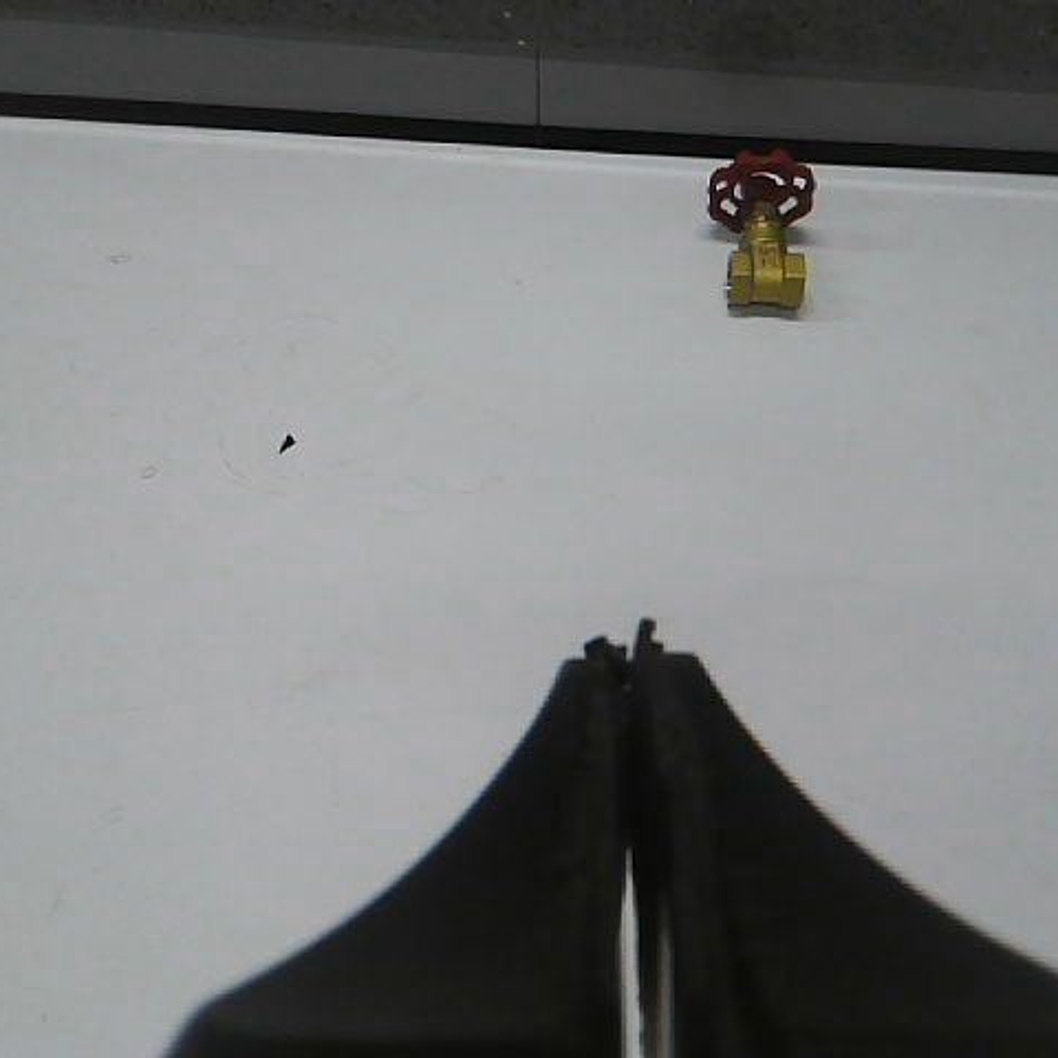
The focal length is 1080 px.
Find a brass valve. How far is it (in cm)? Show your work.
Position in the image: (761, 192)
Opposite edges: (762, 155), (762, 303)
Apparent size = 303 - 155 = 148 px
Actual size ≈ 7.0 cm
Distance = focal length · actual size / apparent size = 1080 · 7.0 / 148 = 51.1 cm
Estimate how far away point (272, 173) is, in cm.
55.3
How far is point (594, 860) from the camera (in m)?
0.079
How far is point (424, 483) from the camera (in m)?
0.418
